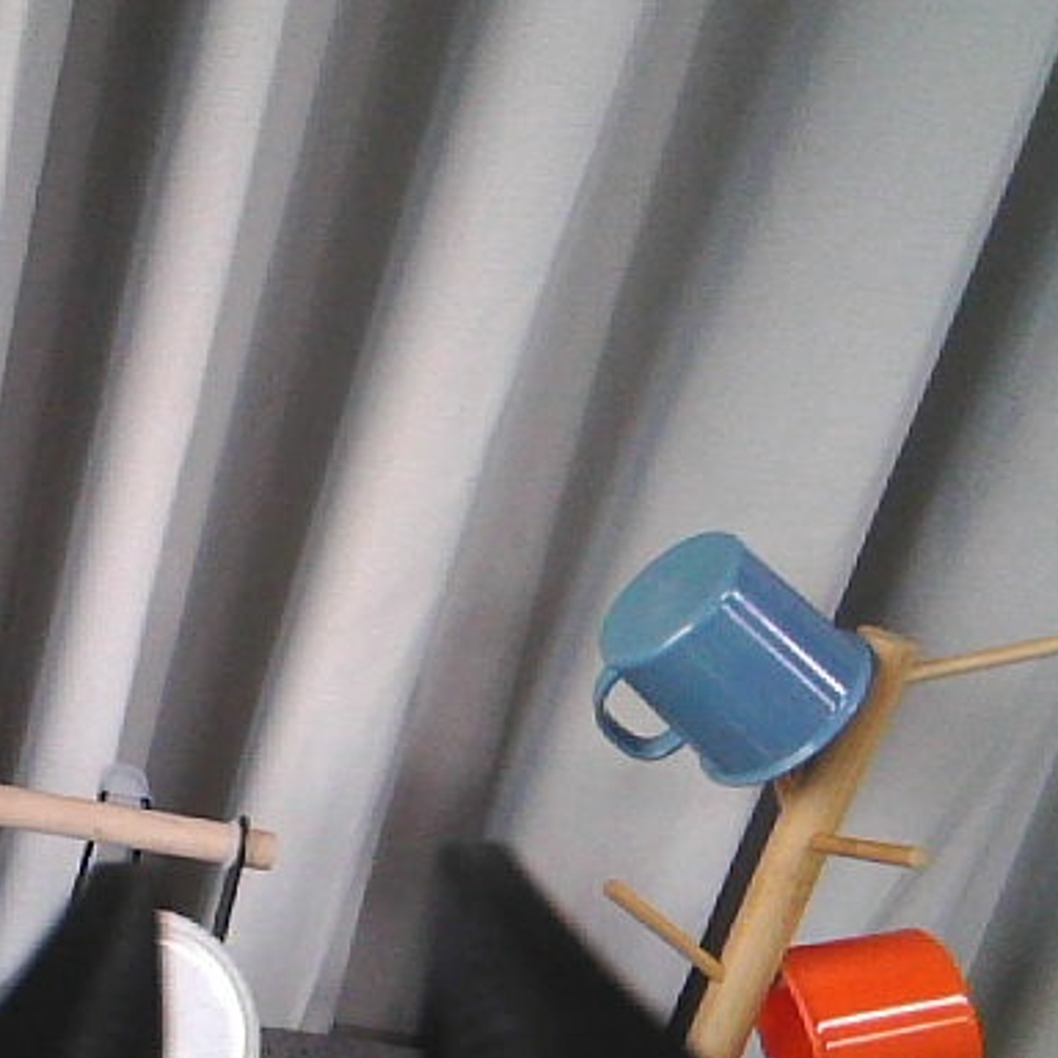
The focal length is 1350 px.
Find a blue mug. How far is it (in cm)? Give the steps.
Position in the image: (753, 679)
Endpoints: (618, 595), (816, 753)
Size in the image = √((816 - 618)² + (753 - 595)²) = 253 px
True size ≈ 9.0 cm
Depth = focal length · true size / size in the image = 1350 · 9.0 / 253 = 48.0 cm
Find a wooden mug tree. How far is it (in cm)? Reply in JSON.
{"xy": [814, 797], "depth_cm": 51.3}
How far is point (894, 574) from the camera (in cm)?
63.4
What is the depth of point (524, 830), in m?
0.663
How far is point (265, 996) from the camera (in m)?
0.663
